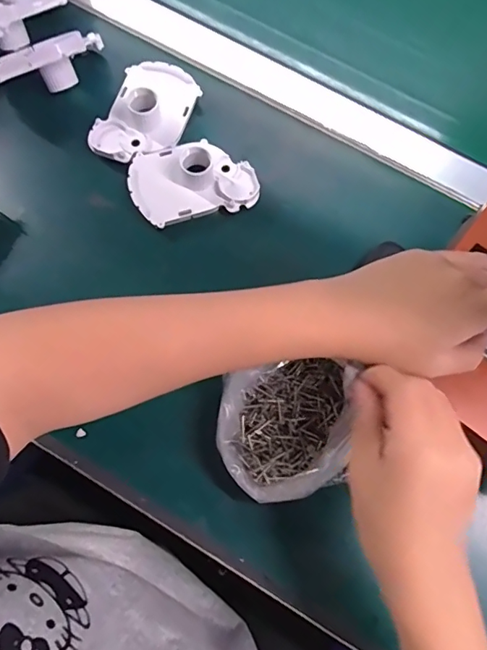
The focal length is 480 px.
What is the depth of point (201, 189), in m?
0.39
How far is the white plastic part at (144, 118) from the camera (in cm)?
41.8
